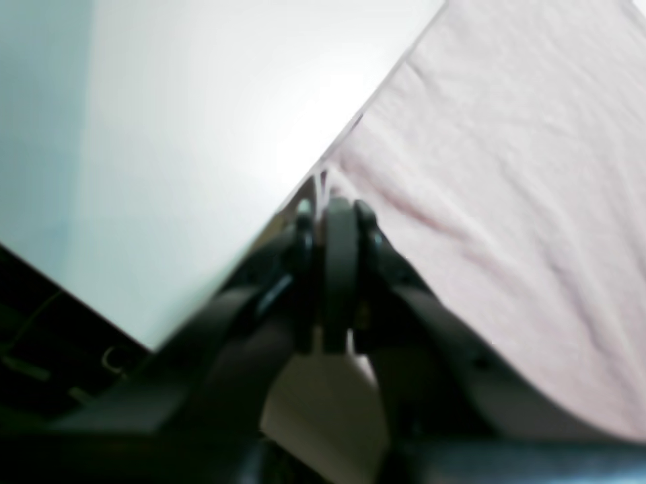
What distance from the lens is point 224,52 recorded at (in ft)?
0.648

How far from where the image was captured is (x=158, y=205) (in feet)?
0.581

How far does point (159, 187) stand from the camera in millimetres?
179

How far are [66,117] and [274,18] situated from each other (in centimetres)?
12.1

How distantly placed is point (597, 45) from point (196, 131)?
299mm

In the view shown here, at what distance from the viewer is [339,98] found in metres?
0.210

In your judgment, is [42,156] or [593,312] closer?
[42,156]

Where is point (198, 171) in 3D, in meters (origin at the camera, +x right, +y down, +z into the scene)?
(-0.063, -0.035, 0.184)

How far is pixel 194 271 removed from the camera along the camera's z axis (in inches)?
6.93

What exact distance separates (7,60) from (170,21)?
0.079 m

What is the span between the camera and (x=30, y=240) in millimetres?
162

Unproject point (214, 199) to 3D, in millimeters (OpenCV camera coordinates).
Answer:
(-54, -21, 184)

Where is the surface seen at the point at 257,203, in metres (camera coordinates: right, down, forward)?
(-0.034, -0.020, 0.189)

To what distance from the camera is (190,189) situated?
0.182 metres

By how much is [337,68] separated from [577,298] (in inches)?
8.26

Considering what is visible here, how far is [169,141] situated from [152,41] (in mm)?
56

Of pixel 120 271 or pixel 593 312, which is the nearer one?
pixel 120 271

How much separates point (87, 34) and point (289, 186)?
0.412ft

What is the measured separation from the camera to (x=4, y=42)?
0.570 ft

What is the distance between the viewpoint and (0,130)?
0.167 metres
